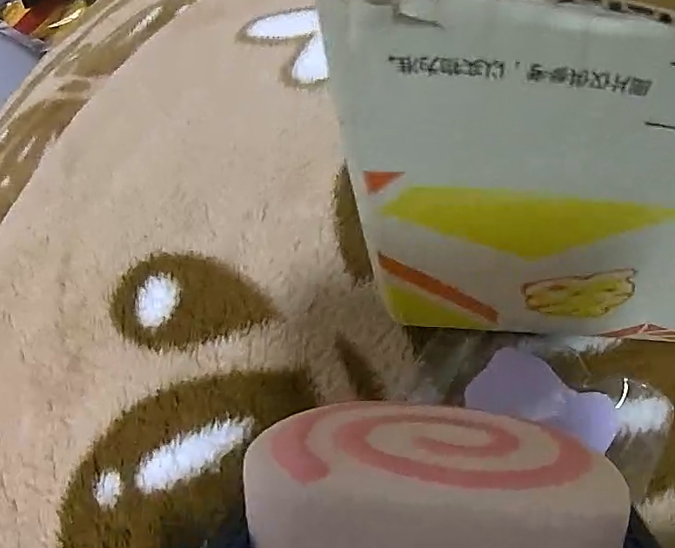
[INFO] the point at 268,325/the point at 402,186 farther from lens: point at 268,325
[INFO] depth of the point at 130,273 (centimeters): 18.2
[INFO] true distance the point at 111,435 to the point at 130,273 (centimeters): 5.6
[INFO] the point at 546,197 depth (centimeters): 8.9
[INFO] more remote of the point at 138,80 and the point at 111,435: point at 138,80
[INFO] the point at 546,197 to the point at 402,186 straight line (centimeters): 2.5
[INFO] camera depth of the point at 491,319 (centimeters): 13.9
